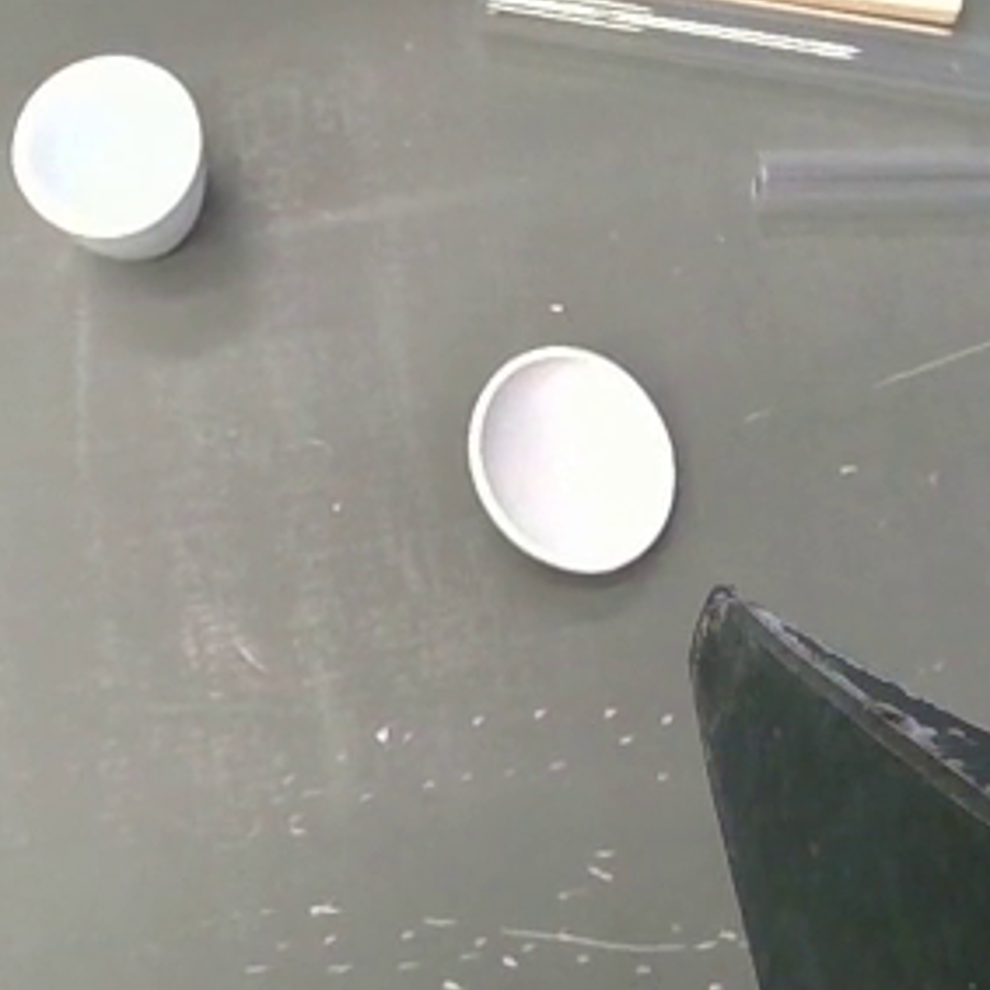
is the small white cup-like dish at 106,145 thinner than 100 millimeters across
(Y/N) Y
